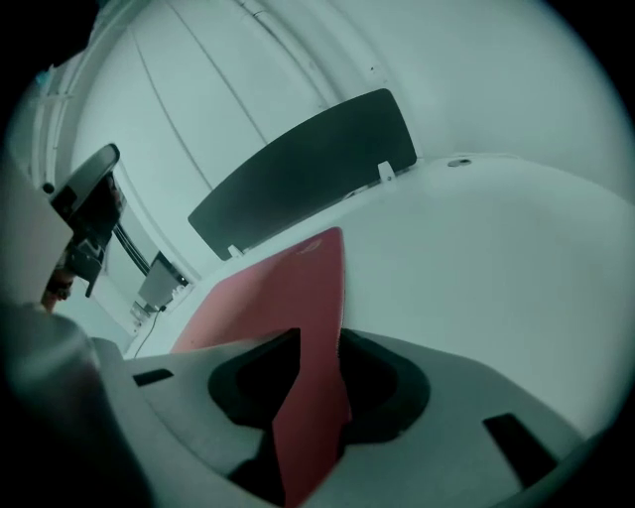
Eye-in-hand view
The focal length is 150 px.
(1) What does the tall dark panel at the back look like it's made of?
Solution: It looks like a smooth, rigid board, perhaps plastic or laminate.
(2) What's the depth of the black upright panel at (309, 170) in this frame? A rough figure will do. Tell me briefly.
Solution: Roughly 39 cm from the viewpoint.
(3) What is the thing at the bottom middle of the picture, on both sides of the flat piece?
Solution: It's a pair of dark gripper fingers.
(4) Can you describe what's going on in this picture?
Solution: A wrist or gripper camera looks out over a white tabletop, with a flat red piece held between two dark gripper fingers. A dark panel stands upright along the far edge of the table, in front of a pale wall. Some equipment, partly in shadow, is visible on the left.
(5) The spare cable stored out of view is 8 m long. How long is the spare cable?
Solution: 8 m
